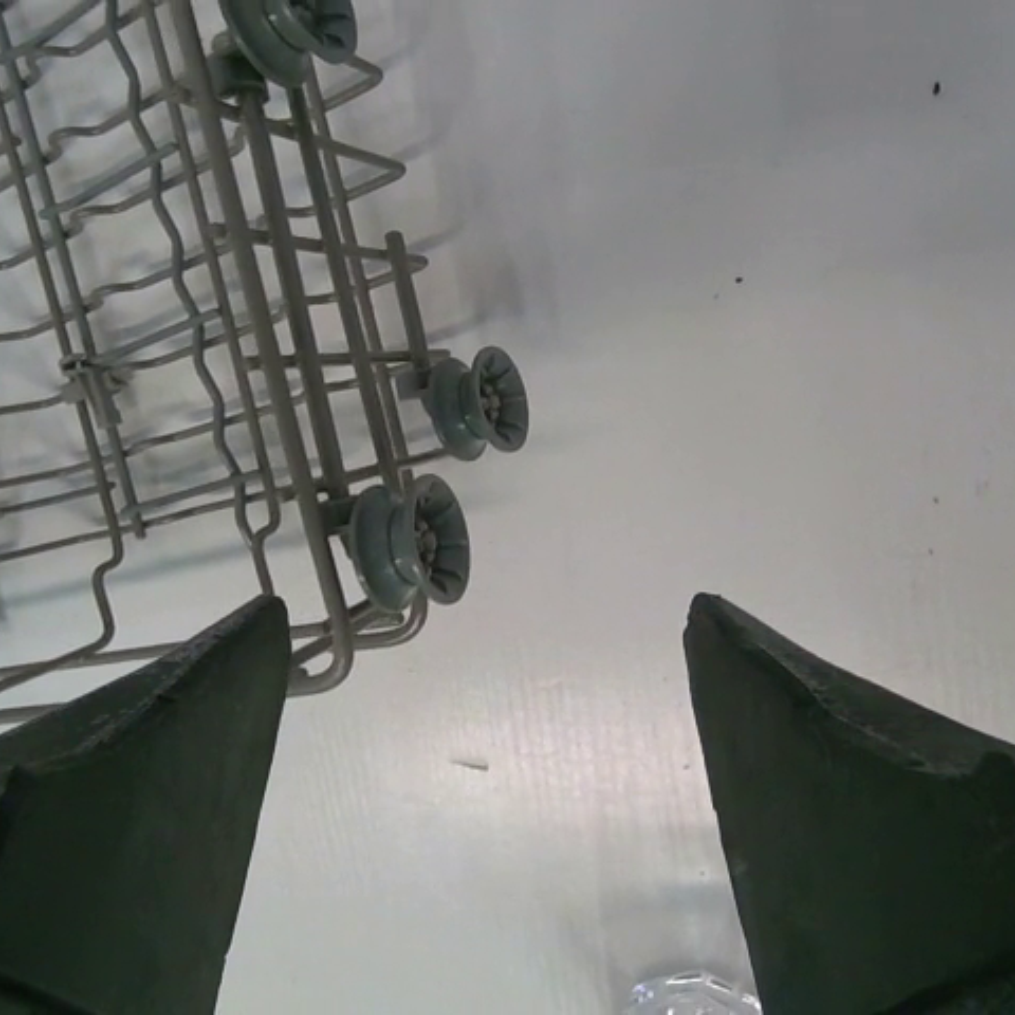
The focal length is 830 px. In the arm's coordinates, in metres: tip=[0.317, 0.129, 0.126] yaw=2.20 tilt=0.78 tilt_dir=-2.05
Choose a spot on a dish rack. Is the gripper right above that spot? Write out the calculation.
Dish rack: pixel (119, 333)
Going straight down, the gripper lands at: (643, 488)
Offset right in the image ≈ -0.207 m
Offset up in the image ≈ 0.045 m
Image right, in the arm's axes = (cos(yaw), sin(yaw)) = (cos(2.20), sin(2.20)) = (-0.589, 0.808)
Image up, in the arm's axes = (-sin(yaw), cos(yaw)) = (-0.808, -0.589)
Move = offset right * image right + offset up * image up = -0.207 * (-0.589, 0.808) + 0.045 * (-0.808, -0.589) = (0.086, -0.194) m
Target = tip + move = (0.317, 0.129) + (0.086, -0.194) = (0.403, -0.065) m
Distance to move = sqrt(0.086^2 + (-0.194)^2) = 0.212 m
Lined up (within 0.02 m)? 0.212 >= 0.02, so no
